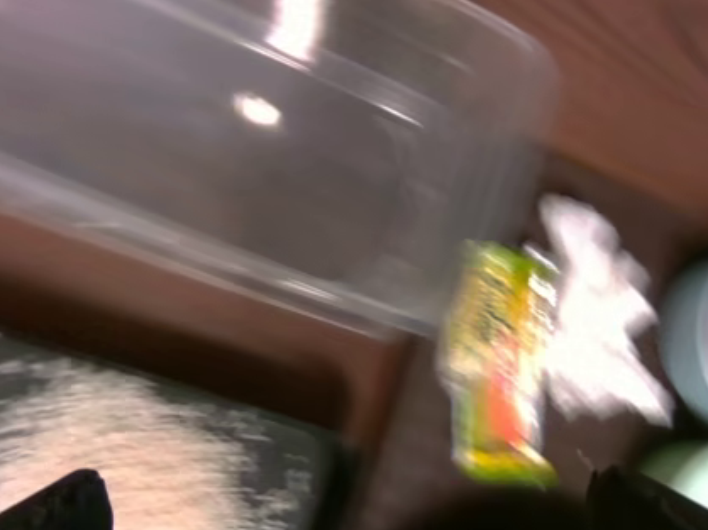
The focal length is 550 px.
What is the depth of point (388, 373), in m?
0.31
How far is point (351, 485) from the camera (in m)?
0.31
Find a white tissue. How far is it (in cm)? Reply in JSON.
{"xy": [600, 380], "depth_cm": 31.6}
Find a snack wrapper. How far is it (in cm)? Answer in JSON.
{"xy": [498, 329], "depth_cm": 31.6}
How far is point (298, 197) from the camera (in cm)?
30.5
